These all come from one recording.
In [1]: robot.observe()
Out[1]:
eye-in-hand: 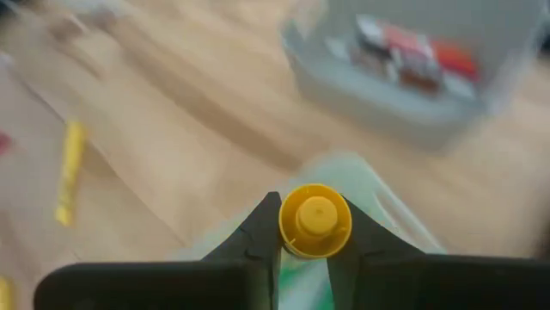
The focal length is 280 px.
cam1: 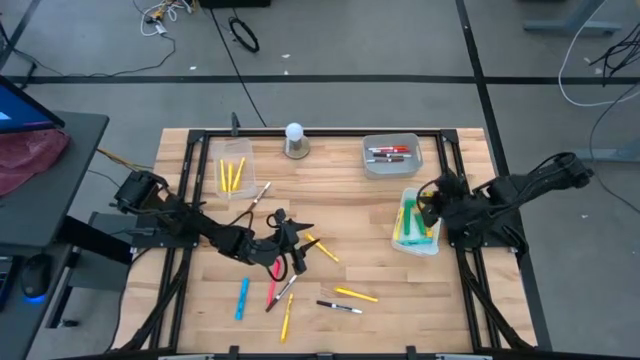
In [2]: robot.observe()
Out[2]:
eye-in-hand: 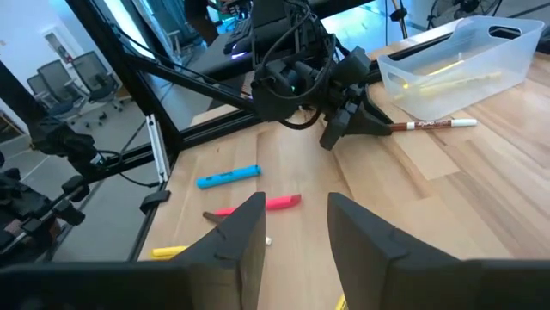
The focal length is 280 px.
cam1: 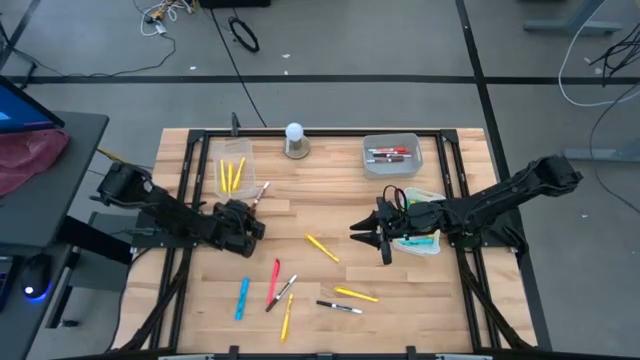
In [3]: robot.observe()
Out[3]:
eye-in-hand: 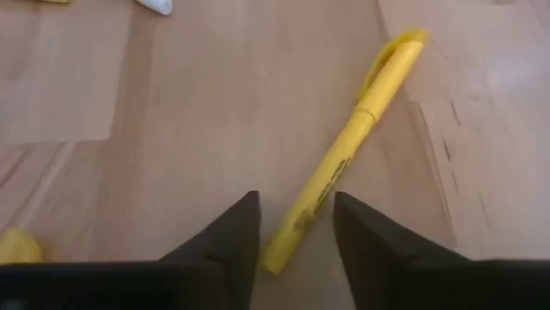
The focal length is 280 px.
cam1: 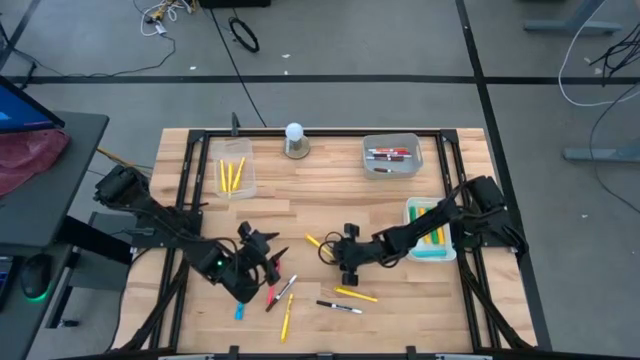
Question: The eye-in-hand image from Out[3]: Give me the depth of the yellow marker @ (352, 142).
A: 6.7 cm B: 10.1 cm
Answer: B

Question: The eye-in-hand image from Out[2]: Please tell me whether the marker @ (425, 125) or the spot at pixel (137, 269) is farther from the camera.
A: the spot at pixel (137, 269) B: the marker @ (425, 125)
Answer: B

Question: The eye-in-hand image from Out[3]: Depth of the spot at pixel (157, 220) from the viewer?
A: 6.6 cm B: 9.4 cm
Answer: B

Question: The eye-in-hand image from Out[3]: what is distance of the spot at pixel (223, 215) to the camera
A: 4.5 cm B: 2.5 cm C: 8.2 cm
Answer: C

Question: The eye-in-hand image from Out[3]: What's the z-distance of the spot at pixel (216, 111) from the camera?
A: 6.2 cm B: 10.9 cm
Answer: B

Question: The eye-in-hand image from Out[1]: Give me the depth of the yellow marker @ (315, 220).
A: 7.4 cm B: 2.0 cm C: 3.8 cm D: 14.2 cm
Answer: A

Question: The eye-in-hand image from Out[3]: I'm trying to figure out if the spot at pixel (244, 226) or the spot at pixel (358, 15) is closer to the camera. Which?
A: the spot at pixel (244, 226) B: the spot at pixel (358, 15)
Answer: A

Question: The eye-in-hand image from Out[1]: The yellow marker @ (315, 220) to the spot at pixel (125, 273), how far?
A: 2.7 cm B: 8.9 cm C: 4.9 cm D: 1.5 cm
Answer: C

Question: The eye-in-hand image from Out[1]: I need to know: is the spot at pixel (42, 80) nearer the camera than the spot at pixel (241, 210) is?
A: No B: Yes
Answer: A

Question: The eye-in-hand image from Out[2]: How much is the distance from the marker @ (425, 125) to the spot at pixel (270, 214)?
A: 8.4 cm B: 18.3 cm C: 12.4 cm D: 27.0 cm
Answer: D

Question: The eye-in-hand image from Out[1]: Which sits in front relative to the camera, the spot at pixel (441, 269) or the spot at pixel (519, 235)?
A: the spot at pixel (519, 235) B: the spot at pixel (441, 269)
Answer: B

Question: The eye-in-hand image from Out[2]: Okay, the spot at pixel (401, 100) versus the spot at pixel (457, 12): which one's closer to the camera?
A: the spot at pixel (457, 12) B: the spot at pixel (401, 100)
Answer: B

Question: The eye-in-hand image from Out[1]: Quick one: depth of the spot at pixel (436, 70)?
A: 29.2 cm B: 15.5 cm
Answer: A

